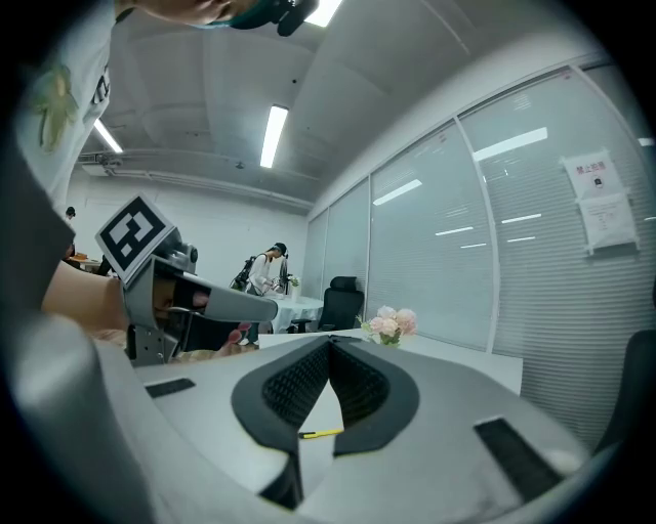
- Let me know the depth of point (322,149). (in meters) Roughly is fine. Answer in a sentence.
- Point (322,149) appears at a camera distance of 2.72 m.
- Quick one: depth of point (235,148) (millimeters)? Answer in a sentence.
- From the viewpoint of this photo, point (235,148) is 2558 mm away.
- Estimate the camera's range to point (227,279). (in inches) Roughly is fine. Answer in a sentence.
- The camera sees point (227,279) at a depth of 114 in.
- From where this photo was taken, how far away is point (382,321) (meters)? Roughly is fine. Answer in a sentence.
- The range from the camera to point (382,321) is 0.39 m.
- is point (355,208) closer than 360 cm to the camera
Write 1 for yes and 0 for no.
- 1
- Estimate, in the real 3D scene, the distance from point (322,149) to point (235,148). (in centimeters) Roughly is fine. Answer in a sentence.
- The distance of point (322,149) from point (235,148) is about 186 cm.
